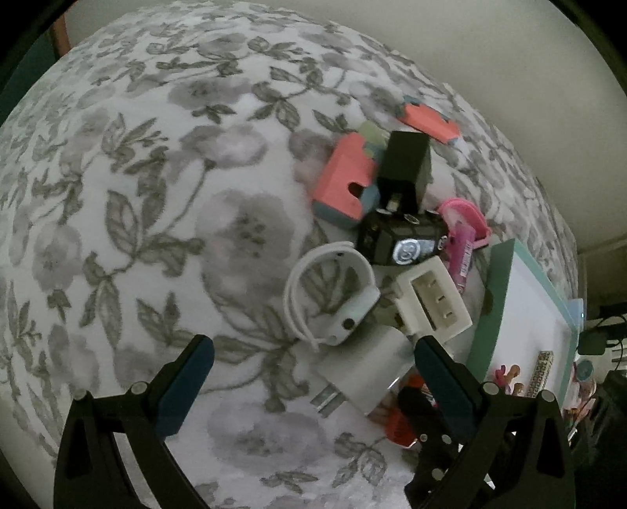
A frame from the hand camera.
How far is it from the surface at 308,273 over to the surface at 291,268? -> 1.1 centimetres
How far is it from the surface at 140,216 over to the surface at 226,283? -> 7.8 centimetres
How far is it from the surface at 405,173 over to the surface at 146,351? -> 19.6 centimetres
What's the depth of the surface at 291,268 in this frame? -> 14.6 centimetres
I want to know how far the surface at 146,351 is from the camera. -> 11.6 centimetres
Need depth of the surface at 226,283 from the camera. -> 13.6 centimetres
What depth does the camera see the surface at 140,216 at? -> 12.8 centimetres
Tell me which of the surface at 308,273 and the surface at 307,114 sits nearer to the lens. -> the surface at 308,273
